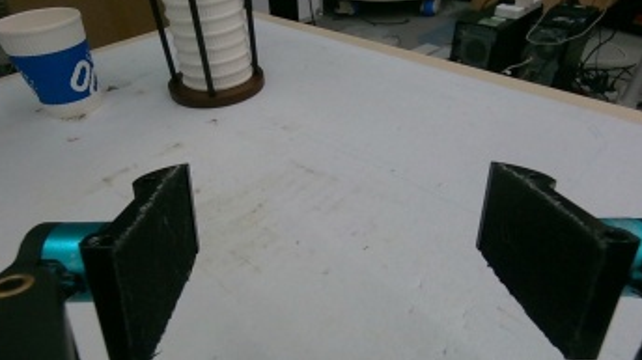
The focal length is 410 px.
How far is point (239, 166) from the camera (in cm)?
33.9
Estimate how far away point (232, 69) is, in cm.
42.8
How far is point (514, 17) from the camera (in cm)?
156.1
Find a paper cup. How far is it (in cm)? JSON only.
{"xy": [40, 34], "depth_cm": 37.1}
